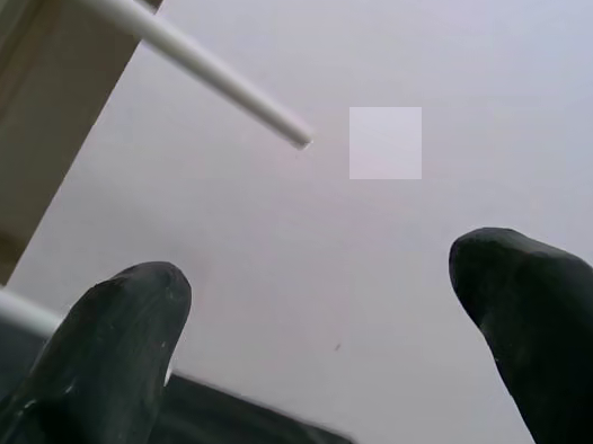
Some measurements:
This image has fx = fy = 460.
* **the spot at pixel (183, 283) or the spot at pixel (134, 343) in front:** the spot at pixel (134, 343)
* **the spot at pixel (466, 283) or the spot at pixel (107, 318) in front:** the spot at pixel (107, 318)
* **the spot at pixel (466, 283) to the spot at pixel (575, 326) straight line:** 3.2 centimetres
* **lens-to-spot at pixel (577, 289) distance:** 7.2 centimetres
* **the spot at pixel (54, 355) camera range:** 6.3 centimetres
